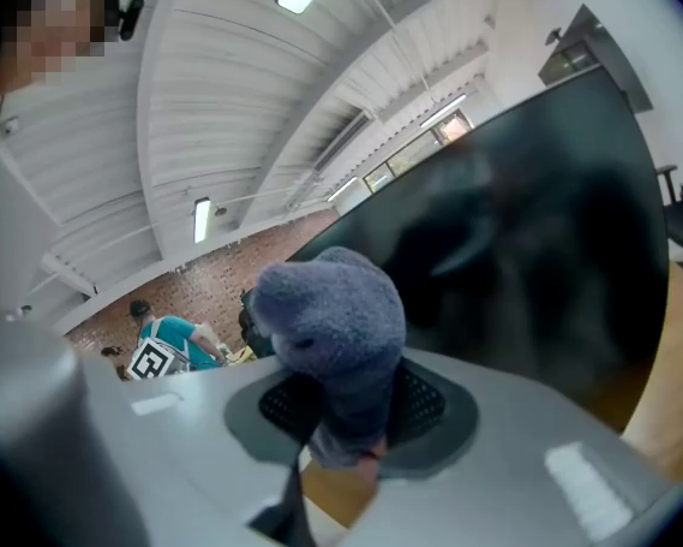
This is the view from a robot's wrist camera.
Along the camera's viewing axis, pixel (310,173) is 3.61 metres out.
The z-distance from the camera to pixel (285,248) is 4.15 metres.
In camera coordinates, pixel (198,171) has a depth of 1.69 metres.
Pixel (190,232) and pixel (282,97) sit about 2.55 metres from each other.
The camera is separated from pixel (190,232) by 2.58 metres.
